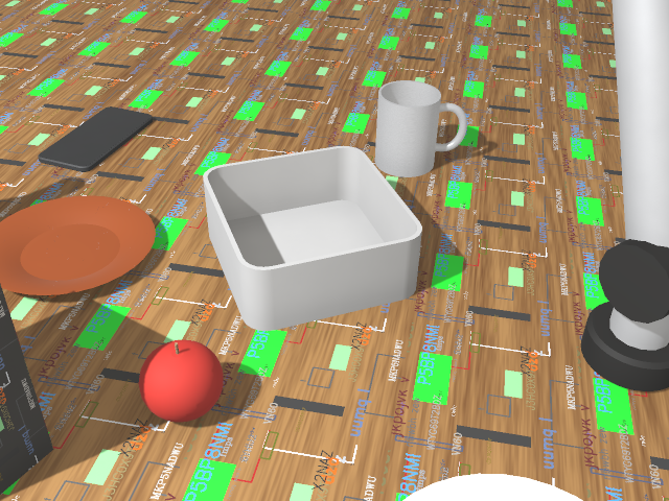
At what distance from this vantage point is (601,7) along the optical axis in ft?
4.816

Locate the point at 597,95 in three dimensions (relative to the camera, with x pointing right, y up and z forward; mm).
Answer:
(402, 237, 1140)

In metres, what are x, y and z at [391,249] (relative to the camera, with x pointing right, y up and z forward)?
(0.053, 0.000, 0.702)

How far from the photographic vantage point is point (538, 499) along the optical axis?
54.2 centimetres

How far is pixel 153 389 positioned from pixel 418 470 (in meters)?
0.214

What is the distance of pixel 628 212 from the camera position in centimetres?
60.1

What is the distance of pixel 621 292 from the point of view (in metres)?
0.618

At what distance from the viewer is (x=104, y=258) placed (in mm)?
787

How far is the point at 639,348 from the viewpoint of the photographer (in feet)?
2.111

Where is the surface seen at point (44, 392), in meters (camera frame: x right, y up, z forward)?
(-0.244, -0.120, 0.643)

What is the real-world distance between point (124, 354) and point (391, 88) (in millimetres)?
468

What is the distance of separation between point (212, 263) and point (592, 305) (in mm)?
389

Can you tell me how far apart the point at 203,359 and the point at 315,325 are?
0.146 meters

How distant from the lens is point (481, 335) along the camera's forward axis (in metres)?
0.706

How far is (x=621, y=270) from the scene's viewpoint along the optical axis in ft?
2.003

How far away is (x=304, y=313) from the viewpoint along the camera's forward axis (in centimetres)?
71.0
